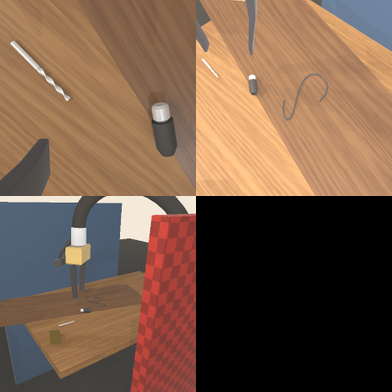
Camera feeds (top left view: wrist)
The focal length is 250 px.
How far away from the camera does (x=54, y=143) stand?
0.763 ft

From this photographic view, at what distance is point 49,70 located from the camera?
0.700 ft

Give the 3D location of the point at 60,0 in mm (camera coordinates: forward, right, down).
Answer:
(196, -29, -75)

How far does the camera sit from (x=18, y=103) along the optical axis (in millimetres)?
225

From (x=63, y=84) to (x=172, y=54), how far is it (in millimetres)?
94

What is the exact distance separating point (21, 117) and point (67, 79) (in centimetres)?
5.6

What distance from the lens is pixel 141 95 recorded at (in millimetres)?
211

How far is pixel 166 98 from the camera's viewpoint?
8.24 inches

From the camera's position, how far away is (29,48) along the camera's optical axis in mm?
210

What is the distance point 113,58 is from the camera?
20.4cm

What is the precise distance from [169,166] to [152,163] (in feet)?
0.051

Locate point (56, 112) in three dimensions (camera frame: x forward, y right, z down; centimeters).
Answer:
(22.4, -3.6, 1.3)

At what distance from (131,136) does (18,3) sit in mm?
144

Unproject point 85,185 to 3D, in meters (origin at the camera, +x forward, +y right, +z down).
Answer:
(0.242, -0.012, 0.083)

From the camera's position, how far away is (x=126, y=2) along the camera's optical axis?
0.192m

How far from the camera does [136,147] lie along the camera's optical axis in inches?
8.87

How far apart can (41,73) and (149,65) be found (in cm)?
8.9
